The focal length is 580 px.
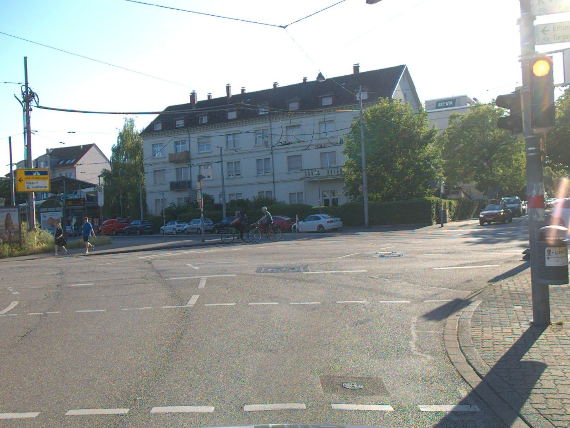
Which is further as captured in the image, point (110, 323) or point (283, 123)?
point (283, 123)

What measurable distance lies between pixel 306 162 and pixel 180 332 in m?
63.0

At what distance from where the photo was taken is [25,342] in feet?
23.2

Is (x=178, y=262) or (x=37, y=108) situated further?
(x=37, y=108)

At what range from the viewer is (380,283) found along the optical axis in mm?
11237

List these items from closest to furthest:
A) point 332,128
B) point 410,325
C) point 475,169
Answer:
point 410,325 < point 332,128 < point 475,169

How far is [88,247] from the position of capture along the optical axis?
30.4 m

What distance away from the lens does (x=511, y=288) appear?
9731 millimetres

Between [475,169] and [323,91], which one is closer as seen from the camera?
[323,91]

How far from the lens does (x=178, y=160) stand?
77.4 metres

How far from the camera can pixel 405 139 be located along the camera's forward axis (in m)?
48.6

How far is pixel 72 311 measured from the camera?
30.5ft

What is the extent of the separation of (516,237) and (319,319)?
1669cm

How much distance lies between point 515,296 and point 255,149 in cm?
6482

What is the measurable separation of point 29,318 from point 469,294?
23.2 feet

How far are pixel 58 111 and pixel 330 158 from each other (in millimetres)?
40932

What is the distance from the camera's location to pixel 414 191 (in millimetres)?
48188

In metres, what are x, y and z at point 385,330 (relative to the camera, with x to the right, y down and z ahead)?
(1.26, 1.39, 7.27)

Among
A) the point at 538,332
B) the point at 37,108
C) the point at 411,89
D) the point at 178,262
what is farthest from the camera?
the point at 411,89

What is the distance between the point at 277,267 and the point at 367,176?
34.6 meters

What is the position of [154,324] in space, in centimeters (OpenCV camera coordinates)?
(-179, 144, 785)

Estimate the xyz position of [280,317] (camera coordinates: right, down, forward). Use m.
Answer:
(-0.07, 1.39, 8.13)

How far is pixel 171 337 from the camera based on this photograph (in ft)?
23.3
